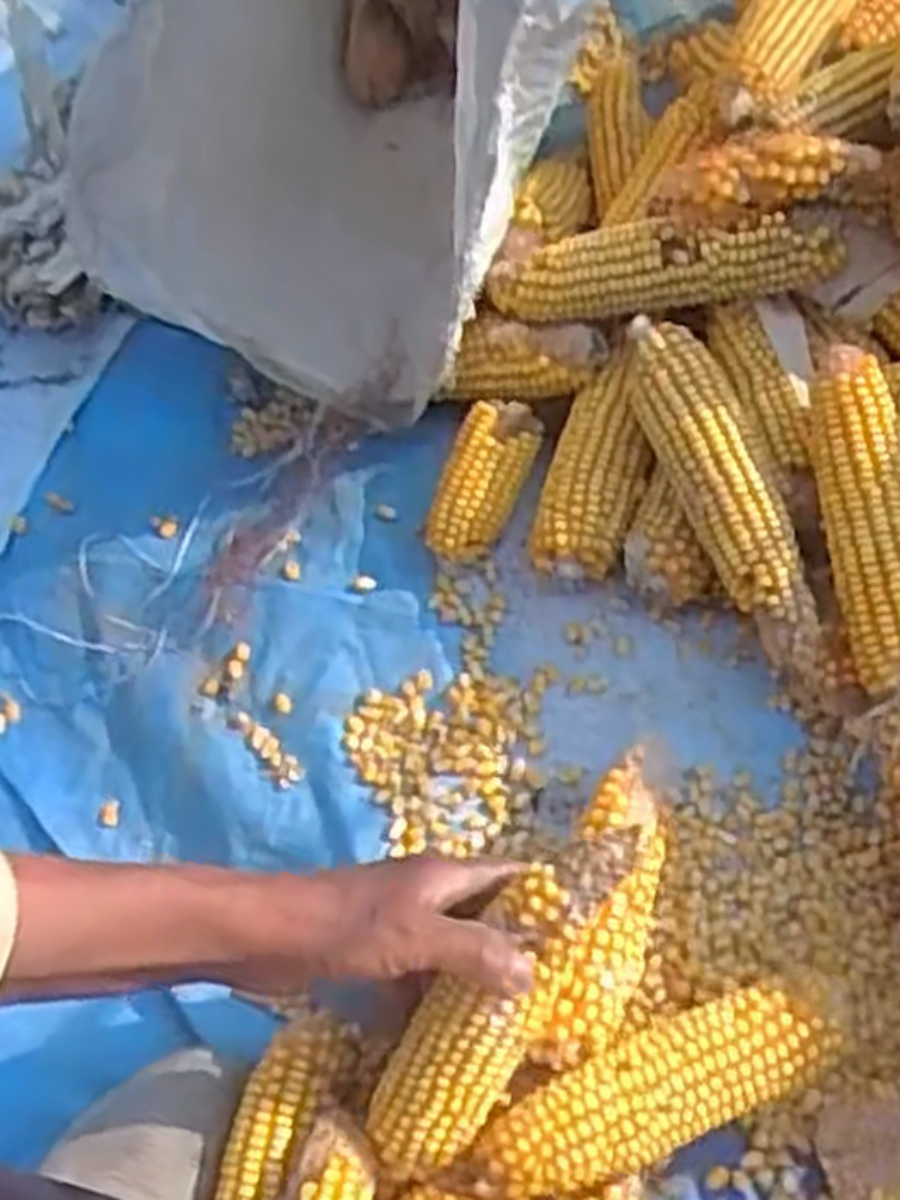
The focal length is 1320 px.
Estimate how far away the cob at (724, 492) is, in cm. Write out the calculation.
Opposite edges: (639, 315), (814, 665)
True size: about 18.4 cm
Size in the image = sqrt((814 - 639)^2 + (665 - 315)^2) = 391 px
Depth = focal length * true size / size in the image = 1320 * 18.4 / 391 = 62.1 cm
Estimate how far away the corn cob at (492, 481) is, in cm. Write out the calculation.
Opposite edges: (515, 401), (448, 560)
True size: about 8.8 cm
Size in the image = sqrt((515 - 448)^2 + (560 - 401)^2) = 173 px
Depth = focal length * true size / size in the image = 1320 * 8.8 / 173 = 67.1 cm
